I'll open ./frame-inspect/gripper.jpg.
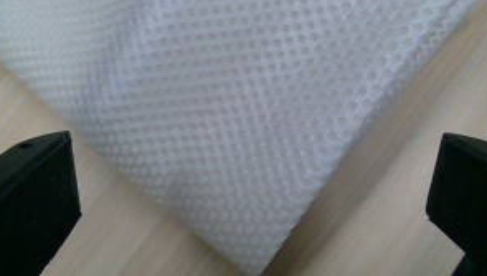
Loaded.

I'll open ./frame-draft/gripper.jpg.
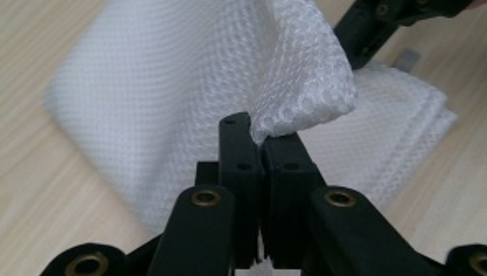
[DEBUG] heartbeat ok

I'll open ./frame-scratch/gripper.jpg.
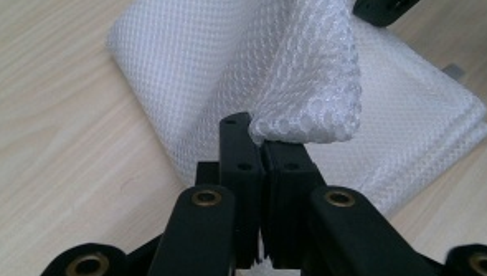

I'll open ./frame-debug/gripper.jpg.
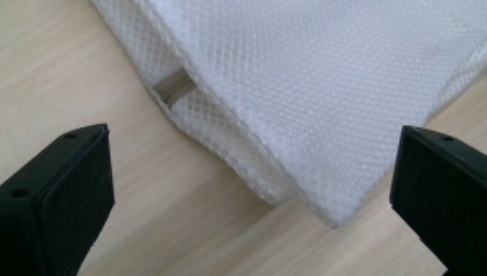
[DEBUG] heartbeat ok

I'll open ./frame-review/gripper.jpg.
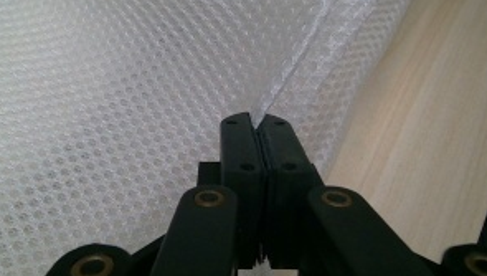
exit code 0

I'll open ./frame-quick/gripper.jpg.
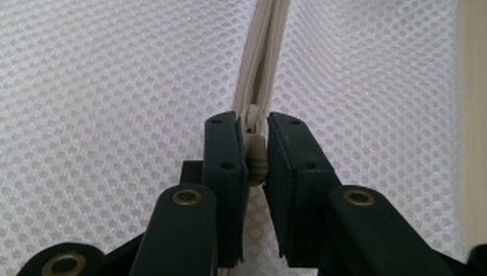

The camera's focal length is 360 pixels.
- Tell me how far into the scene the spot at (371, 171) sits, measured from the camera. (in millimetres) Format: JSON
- {"result_mm": 131}
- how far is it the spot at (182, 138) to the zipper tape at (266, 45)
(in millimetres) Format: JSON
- {"result_mm": 52}
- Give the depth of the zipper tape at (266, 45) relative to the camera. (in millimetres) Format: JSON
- {"result_mm": 146}
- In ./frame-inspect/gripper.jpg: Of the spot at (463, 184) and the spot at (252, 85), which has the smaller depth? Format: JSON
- {"result": "spot at (463, 184)"}
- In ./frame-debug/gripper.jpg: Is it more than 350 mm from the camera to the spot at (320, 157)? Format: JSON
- {"result": false}
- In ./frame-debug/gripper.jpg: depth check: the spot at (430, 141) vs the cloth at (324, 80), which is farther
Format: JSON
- {"result": "cloth at (324, 80)"}
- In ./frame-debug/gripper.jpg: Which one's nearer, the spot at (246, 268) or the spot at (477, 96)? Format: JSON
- {"result": "spot at (246, 268)"}
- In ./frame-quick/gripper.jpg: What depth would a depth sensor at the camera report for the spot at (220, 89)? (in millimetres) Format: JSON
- {"result_mm": 136}
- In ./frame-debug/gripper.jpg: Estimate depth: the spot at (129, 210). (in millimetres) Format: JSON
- {"result_mm": 163}
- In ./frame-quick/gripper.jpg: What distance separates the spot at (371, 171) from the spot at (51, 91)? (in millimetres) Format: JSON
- {"result_mm": 120}
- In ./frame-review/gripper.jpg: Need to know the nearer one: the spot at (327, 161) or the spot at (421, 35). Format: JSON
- {"result": "spot at (327, 161)"}
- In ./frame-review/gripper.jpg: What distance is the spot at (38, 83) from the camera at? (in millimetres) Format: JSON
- {"result_mm": 127}
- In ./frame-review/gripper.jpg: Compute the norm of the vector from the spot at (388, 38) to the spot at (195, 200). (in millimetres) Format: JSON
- {"result_mm": 124}
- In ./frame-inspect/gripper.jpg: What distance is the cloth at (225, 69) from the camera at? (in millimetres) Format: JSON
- {"result_mm": 136}
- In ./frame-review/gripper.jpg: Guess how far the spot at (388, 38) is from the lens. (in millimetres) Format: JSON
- {"result_mm": 158}
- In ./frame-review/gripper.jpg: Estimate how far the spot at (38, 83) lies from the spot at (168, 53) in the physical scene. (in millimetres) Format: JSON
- {"result_mm": 49}
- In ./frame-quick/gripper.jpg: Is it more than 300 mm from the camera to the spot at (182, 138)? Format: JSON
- {"result": false}
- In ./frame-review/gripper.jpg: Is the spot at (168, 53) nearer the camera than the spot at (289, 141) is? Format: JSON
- {"result": false}
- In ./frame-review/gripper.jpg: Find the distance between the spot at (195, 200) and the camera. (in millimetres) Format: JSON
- {"result_mm": 75}
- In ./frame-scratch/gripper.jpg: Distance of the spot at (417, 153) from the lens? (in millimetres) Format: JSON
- {"result_mm": 220}
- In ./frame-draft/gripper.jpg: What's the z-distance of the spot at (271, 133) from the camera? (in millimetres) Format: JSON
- {"result_mm": 103}
